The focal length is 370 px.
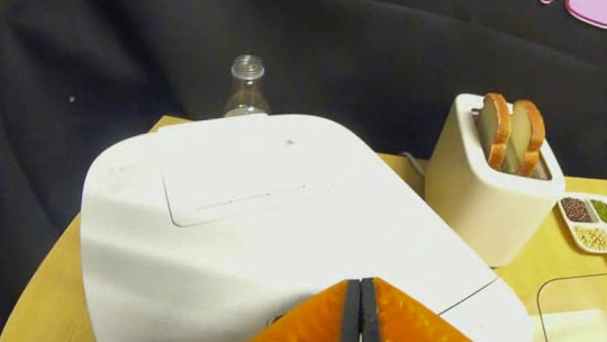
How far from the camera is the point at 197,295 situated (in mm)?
175

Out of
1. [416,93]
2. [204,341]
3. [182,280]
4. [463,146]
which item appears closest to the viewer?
[204,341]

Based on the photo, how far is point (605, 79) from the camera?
49.7 centimetres

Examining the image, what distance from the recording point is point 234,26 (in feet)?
1.667

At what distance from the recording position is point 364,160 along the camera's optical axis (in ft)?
0.917

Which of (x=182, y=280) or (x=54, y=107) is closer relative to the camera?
(x=182, y=280)

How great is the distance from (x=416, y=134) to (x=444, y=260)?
447 millimetres

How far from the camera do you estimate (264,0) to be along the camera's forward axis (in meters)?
0.482

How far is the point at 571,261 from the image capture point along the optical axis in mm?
408

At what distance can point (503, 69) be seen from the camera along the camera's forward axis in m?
0.517

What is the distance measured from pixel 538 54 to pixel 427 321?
59.5cm

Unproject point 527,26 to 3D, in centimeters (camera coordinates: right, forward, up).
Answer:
(37.0, 46.5, 26.4)

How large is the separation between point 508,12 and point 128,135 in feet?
2.424

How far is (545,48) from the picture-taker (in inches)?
19.05

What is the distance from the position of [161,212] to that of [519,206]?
329mm

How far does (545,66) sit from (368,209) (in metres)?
0.520

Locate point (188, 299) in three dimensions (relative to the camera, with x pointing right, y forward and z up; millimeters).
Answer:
(-62, 172, -78)

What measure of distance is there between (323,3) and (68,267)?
1.775 feet

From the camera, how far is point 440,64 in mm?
526

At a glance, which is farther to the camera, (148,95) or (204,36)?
(148,95)

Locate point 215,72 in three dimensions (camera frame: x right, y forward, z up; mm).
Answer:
(-149, 559, 178)

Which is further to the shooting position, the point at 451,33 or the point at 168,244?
the point at 451,33

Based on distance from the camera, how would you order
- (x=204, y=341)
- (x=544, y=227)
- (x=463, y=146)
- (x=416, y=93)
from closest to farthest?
1. (x=204, y=341)
2. (x=463, y=146)
3. (x=544, y=227)
4. (x=416, y=93)
